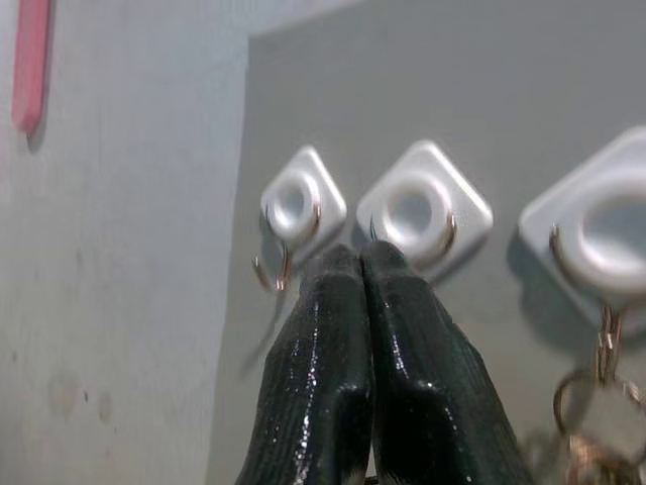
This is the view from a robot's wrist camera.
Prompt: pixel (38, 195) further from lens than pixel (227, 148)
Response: Yes.

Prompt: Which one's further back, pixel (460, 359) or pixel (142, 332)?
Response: pixel (142, 332)

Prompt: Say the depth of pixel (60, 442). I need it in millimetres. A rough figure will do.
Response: 365

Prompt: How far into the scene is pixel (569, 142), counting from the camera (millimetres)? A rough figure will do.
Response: 119

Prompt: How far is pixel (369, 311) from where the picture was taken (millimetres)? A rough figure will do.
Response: 73

